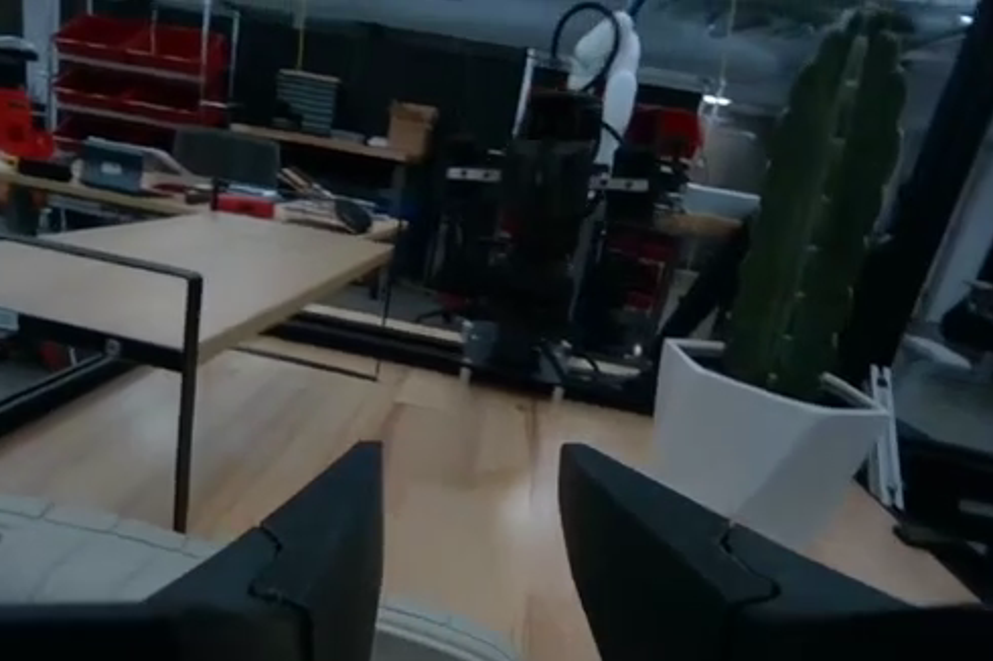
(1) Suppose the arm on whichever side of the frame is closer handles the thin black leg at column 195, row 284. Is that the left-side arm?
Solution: yes
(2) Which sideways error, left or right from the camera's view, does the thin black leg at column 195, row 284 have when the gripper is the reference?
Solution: left
